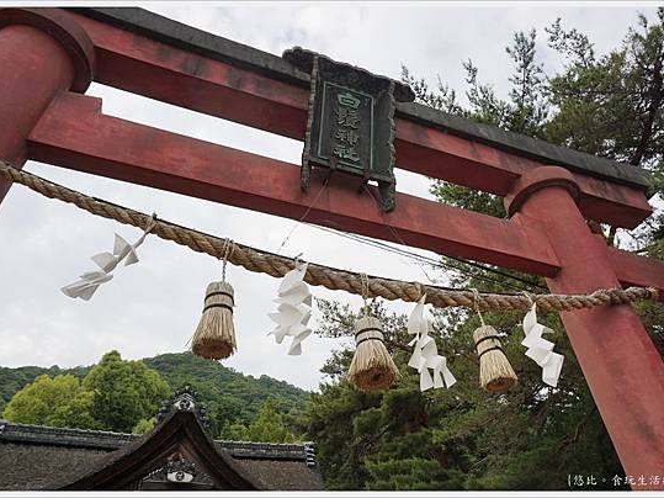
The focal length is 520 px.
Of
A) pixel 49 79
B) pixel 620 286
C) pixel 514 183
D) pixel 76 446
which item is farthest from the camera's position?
pixel 76 446

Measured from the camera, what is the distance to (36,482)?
7.74 m

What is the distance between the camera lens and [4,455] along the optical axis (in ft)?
28.6

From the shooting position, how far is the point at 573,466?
260 inches

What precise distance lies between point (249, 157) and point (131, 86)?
1.04 meters

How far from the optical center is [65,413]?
26.6 metres

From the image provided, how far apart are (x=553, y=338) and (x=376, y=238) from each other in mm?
2844

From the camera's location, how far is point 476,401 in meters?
6.17

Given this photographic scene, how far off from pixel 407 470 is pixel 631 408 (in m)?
6.95

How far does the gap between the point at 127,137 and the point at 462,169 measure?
2.43 m

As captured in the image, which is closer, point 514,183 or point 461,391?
point 514,183

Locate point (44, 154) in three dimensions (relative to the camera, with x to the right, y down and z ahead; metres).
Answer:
(-1.50, -0.49, 2.78)

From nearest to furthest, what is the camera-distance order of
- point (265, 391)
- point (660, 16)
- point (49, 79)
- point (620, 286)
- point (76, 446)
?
point (49, 79) → point (620, 286) → point (660, 16) → point (76, 446) → point (265, 391)

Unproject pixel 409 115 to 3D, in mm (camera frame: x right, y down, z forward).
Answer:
(584, -1004, 3918)

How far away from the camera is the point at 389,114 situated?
11.8 feet

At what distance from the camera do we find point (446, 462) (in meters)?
10.5

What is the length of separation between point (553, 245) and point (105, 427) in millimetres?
29198

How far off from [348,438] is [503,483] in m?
5.73

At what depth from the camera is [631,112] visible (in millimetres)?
6089

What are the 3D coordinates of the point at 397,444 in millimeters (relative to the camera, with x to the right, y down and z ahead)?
(1295, 3863, 10330)

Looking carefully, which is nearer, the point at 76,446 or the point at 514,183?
the point at 514,183

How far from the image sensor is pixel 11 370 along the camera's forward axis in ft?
132

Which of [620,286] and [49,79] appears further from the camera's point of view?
[620,286]
